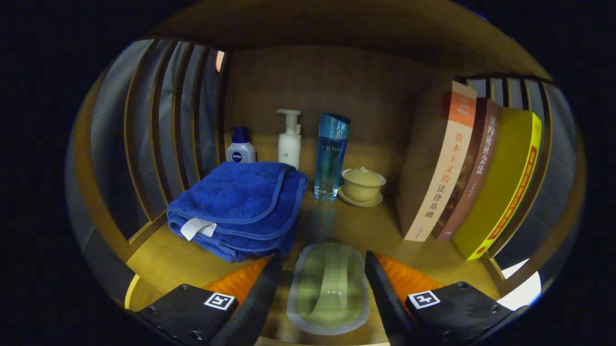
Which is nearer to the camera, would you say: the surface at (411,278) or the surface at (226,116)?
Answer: The surface at (411,278) is nearer the lens.
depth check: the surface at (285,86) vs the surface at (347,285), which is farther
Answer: My answer is the surface at (285,86).
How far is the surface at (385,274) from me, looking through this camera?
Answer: 93 mm from the camera.
